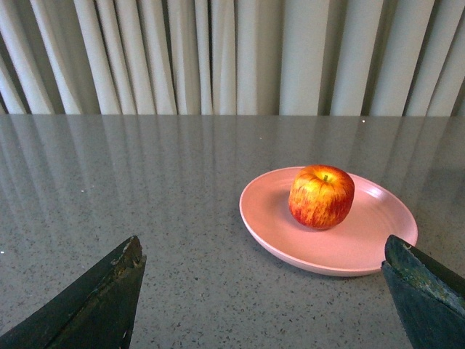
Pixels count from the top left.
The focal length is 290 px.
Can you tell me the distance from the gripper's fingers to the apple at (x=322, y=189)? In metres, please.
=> 0.215 m.
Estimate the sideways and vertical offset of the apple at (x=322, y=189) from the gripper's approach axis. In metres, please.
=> 0.084 m right, then 0.090 m down.
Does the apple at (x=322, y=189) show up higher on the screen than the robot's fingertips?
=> Yes.
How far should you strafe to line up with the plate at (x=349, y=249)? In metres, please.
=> 0.117 m right.
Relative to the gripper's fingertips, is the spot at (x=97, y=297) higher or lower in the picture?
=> Lower.
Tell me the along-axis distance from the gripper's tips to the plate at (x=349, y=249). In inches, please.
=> 6.0 in.
